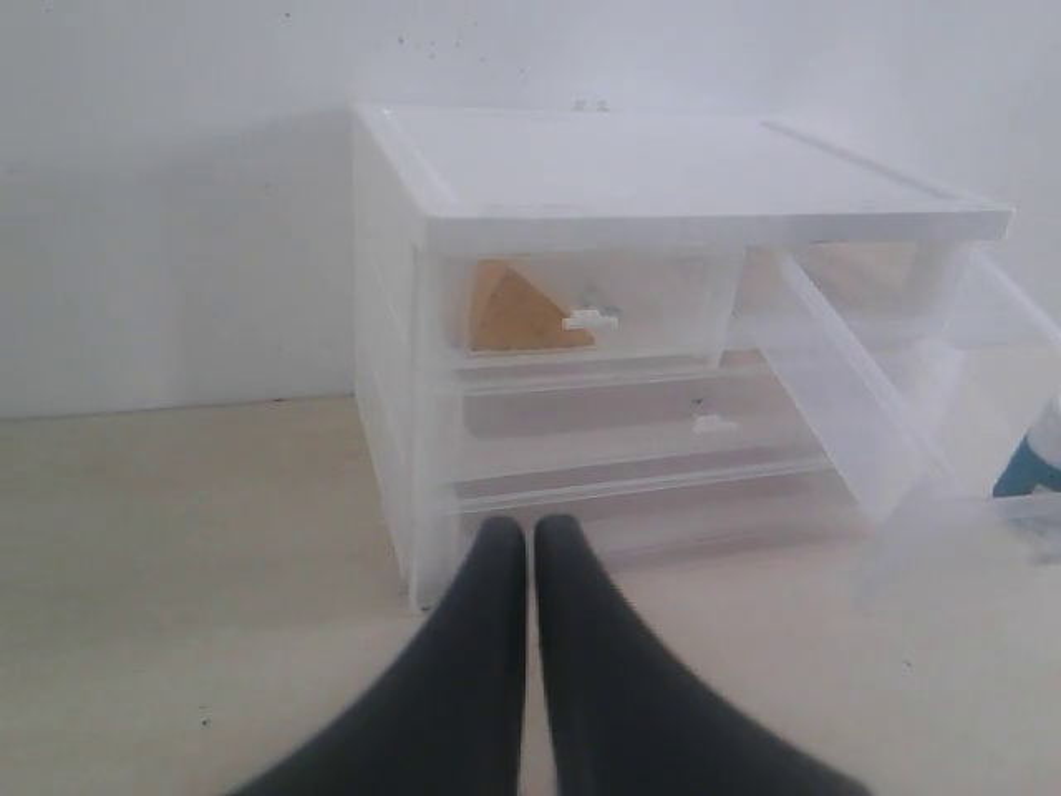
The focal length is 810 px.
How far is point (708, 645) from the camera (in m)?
0.472
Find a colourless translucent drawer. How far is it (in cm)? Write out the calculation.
Location: (499, 310)
Edges: (425, 313), (732, 303)
Size in the image = √((732 - 425)² + (313 - 303)²) = 307 px
Physical size ≈ 17.0 cm
Depth = focal length × physical size / size in the image = 810 × 17.0 / 307 = 44.9 cm
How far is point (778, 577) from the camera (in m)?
0.530
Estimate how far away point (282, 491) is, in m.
0.564
